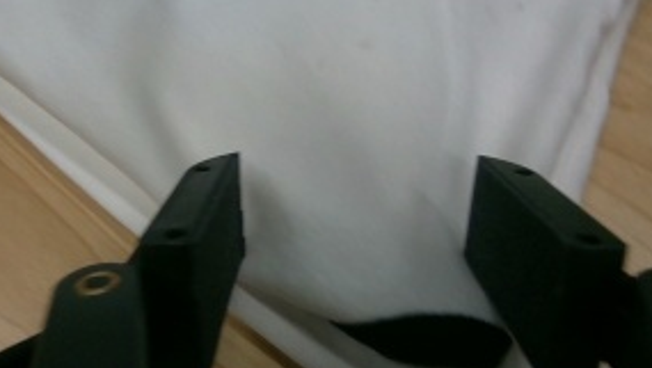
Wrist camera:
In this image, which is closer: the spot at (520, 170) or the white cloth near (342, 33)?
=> The spot at (520, 170).
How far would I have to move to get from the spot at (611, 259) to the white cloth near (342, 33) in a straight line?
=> About 90 millimetres.
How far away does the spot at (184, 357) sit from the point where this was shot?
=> About 68 millimetres.
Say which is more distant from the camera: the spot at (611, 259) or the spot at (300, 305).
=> The spot at (300, 305).
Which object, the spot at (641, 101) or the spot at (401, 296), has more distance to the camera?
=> The spot at (641, 101).
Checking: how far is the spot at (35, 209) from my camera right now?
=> About 116 millimetres.
